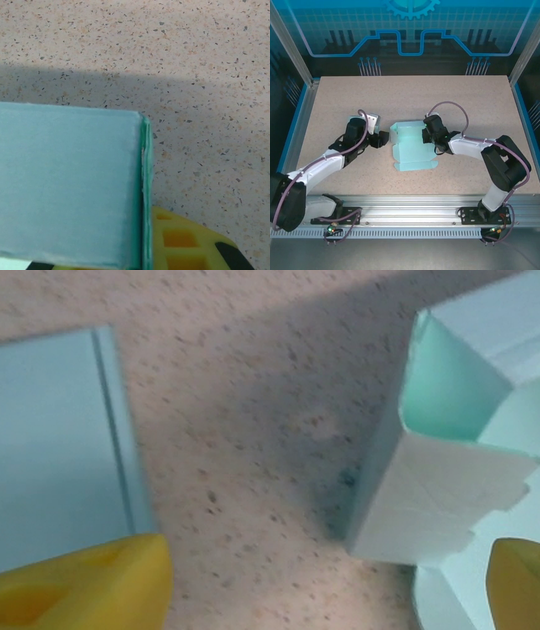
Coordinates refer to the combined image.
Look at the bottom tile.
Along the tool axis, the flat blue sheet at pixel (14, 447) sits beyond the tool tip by 74 mm.
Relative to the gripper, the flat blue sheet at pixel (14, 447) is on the left.
